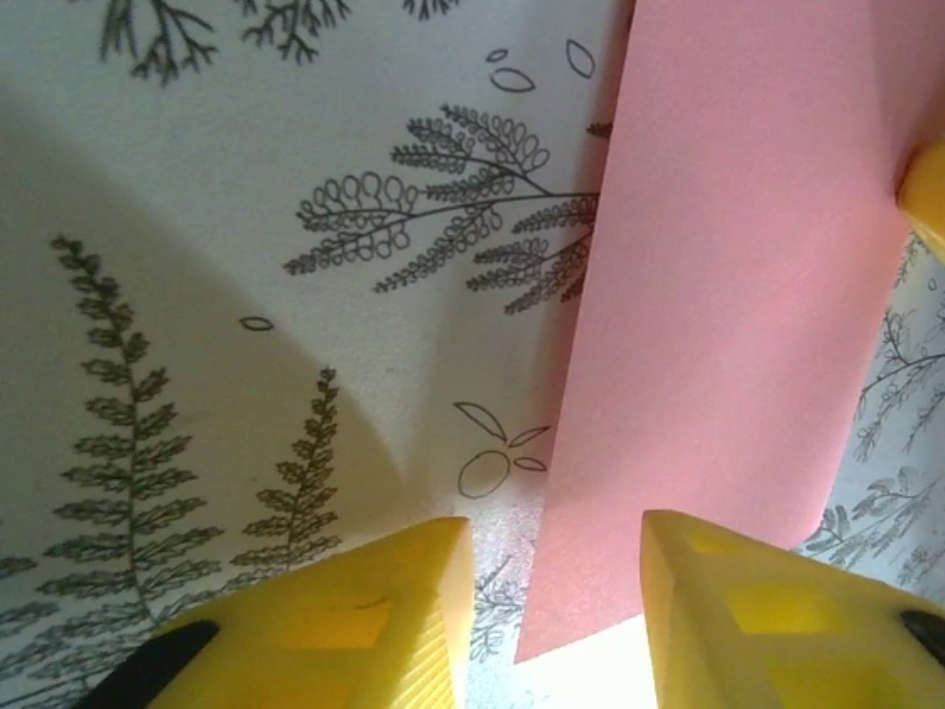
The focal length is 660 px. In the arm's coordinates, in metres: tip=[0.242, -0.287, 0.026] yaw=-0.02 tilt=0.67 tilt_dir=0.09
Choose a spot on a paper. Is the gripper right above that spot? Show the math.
Paper: at (760, 237)
Spot straight below the gripper: (515, 507)
Gap right in the picture ≈ 0.051 m
Gap up in the picture ≈ 0.035 m
Picture right, in the arm's axes = (cos(yaw), sin(yaw)) = (cos(-0.02), sin(-0.02)) = (1.000, -0.020)
Picture up, in the arm's axes = (-sin(yaw), cos(yaw)) = (0.020, 1.000)
Move = gap right × picture right + gap up × picture up = 0.051 × (1.000, -0.020) + 0.035 × (0.020, 1.000) = (0.052, 0.034) m
Goal = tip + move = (0.242, -0.287) + (0.052, 0.034) = (0.294, -0.253) m
Distance to move = √(0.052² + 0.034²) = 0.062 m
Lined up (within 0.02 m)? 0.062 ≥ 0.02, so no
